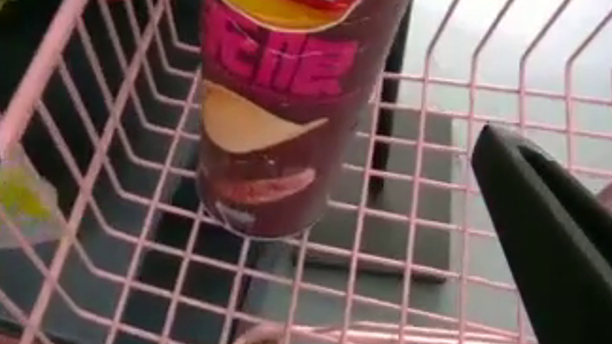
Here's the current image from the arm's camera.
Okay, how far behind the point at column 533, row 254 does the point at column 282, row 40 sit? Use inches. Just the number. 3.2
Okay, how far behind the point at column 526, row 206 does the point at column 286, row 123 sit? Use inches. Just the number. 4.5
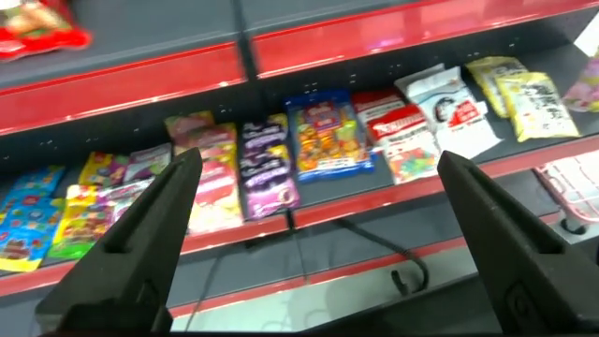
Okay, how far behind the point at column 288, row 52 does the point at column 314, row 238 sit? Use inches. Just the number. 28.6
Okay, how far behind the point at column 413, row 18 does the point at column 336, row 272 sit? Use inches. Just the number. 27.4
